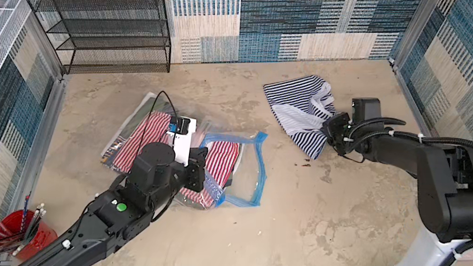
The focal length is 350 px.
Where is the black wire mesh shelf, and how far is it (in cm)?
(90, 15), 110.2 cm
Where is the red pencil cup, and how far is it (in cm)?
(23, 234), 80.1 cm
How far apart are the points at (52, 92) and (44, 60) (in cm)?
11.2
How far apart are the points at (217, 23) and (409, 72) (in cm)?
67.5
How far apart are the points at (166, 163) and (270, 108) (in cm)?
59.7
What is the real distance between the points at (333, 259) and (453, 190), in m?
0.412
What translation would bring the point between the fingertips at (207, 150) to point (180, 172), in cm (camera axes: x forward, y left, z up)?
-11.1, 4.9, -2.5
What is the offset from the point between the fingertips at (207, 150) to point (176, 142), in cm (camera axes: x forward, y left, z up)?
-11.2, 5.5, 3.3
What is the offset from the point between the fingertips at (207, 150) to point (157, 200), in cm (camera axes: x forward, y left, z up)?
-16.6, 8.2, -6.2
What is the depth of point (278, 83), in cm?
117.0
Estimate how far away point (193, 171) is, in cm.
67.7
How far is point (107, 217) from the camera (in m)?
0.558
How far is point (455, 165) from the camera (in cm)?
55.7
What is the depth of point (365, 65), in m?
1.247
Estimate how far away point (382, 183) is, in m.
0.950
